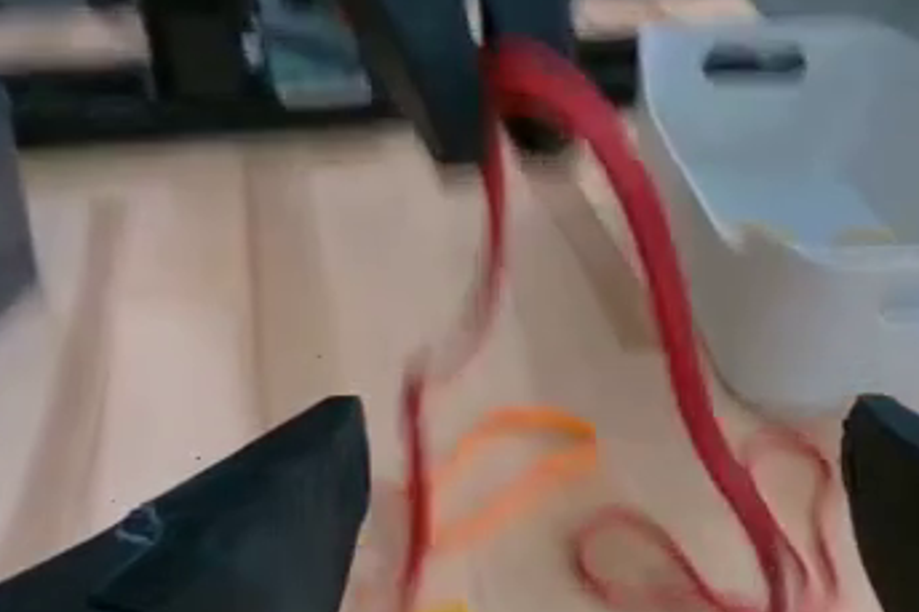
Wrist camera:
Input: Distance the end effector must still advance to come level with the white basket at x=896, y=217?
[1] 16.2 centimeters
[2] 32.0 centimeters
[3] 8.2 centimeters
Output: [2] 32.0 centimeters
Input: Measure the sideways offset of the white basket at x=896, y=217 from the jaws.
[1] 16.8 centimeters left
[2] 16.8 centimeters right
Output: [2] 16.8 centimeters right
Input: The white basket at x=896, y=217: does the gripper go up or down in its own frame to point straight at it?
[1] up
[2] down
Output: [2] down
